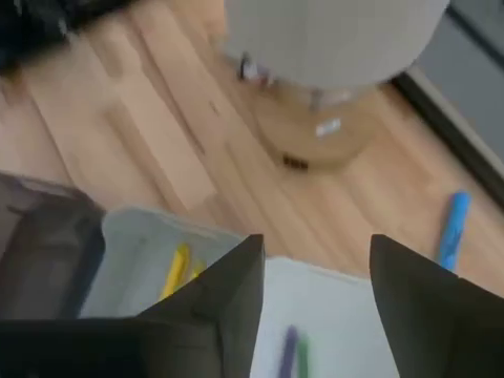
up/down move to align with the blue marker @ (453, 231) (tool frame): 112 millimetres down
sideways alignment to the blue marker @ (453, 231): 167 millimetres right
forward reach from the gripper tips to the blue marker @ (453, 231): 229 millimetres
